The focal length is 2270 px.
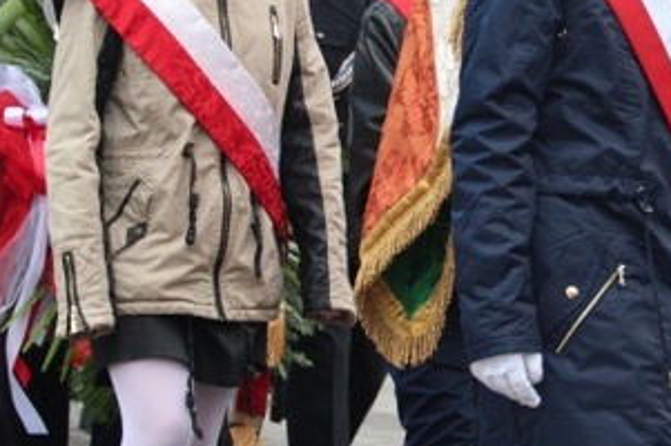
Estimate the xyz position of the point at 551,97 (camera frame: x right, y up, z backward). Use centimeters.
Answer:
(38, 22, -397)

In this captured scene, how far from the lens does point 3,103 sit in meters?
6.42

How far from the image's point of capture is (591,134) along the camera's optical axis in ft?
12.9

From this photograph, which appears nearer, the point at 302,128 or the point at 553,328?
the point at 553,328

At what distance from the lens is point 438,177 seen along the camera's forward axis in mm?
4559

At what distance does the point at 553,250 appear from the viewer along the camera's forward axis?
3855 mm

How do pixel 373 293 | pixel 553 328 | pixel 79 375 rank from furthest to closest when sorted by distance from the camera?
pixel 79 375, pixel 373 293, pixel 553 328

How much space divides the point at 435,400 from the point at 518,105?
59.9 inches

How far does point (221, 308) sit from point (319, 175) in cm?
52

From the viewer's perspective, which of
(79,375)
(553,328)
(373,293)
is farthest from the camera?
(79,375)

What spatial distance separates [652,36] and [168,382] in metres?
1.55

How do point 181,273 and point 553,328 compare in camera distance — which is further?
point 181,273

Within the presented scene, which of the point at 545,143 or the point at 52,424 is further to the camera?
the point at 52,424

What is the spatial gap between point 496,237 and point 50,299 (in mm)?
2524

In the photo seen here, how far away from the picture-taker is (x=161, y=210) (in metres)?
5.08

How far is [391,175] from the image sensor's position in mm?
4762

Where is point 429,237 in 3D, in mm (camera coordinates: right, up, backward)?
(194, -30, -4707)

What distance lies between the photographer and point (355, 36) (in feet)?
24.1

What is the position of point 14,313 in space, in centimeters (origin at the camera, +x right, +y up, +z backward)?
(-85, -24, -613)

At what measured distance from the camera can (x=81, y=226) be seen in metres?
4.95

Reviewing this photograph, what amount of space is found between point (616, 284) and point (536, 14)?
1.61 feet

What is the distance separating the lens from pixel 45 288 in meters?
6.14

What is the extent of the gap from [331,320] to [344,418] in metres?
1.46
